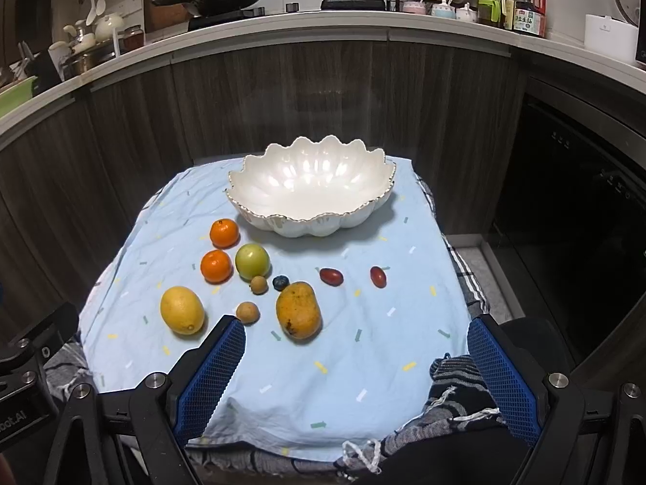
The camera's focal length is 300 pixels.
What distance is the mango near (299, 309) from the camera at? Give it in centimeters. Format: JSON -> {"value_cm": 31.2}
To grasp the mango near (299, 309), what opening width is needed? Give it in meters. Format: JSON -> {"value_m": 0.048}
